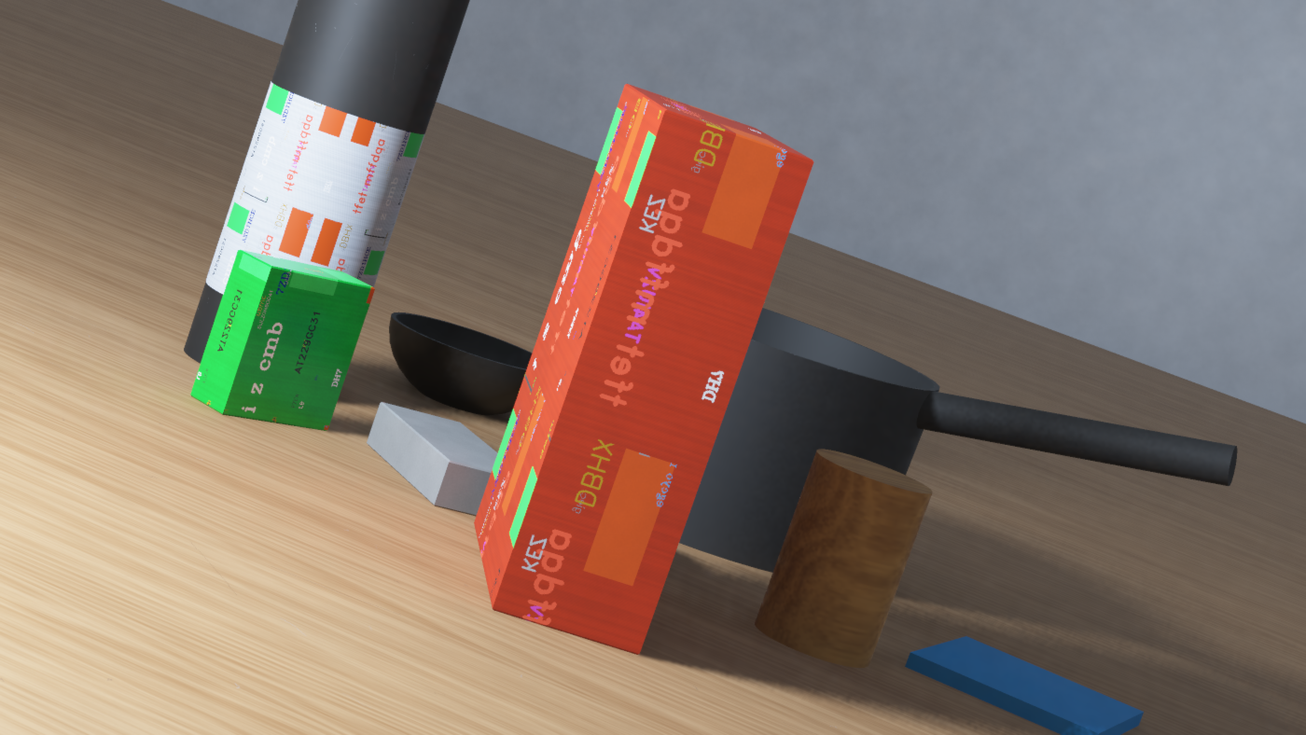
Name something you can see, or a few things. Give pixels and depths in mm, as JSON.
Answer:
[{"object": "cylinder", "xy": [842, 559], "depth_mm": 1285}, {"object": "box", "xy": [434, 456], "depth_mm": 1344}]

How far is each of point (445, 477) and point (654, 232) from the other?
0.781ft

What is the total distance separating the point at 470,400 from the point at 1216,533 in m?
0.933

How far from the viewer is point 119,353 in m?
1.438

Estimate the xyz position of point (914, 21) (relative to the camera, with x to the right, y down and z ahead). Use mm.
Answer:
(402, -531, 4219)

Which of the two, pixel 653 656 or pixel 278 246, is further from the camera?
pixel 278 246

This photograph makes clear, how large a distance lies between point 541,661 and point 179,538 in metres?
0.153

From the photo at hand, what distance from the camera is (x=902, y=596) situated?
1.526 m

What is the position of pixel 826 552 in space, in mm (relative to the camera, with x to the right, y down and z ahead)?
(81, 87, 1286)

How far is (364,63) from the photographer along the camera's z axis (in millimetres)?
1454

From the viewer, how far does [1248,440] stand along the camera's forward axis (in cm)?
339.3

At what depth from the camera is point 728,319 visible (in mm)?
1152

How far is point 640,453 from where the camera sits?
115.8 centimetres

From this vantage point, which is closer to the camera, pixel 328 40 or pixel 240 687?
pixel 240 687

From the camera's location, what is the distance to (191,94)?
3063 millimetres

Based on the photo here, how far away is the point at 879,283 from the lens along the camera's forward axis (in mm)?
3874

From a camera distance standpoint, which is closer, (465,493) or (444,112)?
(465,493)

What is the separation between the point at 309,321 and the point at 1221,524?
1226mm
